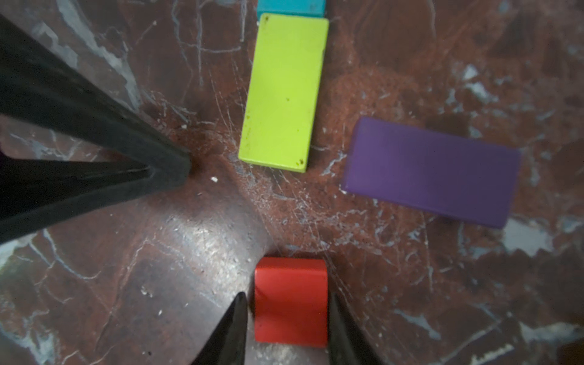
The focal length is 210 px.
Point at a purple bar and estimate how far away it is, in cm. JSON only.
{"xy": [447, 175], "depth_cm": 7.9}
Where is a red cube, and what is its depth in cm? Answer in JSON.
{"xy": [290, 280], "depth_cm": 8.5}
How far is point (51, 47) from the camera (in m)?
0.117
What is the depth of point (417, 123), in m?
0.095
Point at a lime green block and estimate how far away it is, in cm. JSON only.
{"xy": [278, 119], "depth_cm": 8.6}
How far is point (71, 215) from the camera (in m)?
0.074
